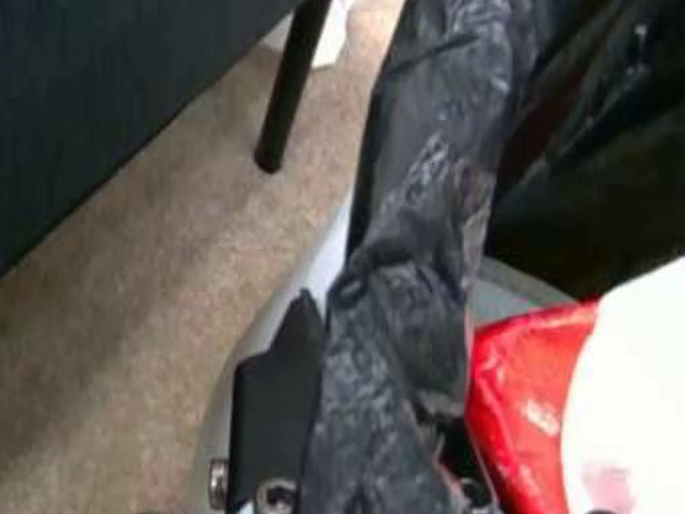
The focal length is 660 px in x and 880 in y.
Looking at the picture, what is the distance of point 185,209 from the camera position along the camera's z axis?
0.53 m

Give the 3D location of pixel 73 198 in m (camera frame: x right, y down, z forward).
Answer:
(-0.115, -0.019, 0.272)

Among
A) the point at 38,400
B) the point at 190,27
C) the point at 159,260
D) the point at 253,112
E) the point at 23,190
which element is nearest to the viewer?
the point at 23,190

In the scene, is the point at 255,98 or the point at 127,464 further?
the point at 255,98

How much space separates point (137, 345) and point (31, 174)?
0.776 feet

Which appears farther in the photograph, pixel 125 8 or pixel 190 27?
pixel 190 27

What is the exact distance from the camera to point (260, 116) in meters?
0.60

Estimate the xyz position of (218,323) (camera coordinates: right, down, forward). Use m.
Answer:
(-0.096, 0.038, 0.494)

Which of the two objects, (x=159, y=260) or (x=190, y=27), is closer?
(x=190, y=27)

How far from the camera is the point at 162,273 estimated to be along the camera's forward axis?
1.625 ft

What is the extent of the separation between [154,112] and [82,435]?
20.4 centimetres

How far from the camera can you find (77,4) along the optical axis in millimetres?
215

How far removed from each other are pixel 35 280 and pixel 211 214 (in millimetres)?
146

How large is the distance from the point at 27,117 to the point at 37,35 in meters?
0.03

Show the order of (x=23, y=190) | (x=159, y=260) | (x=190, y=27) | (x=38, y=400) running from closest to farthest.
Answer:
1. (x=23, y=190)
2. (x=190, y=27)
3. (x=38, y=400)
4. (x=159, y=260)

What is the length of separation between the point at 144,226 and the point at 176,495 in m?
0.17

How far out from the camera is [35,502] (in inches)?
15.26

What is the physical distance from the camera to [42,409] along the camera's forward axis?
0.41 meters

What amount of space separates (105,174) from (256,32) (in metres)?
0.11

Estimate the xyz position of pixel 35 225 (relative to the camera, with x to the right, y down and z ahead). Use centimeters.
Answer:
(-12.5, -1.0, 25.7)

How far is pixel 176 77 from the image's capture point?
30.1cm

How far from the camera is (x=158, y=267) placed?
0.50 meters

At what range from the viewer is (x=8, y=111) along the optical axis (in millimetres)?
211
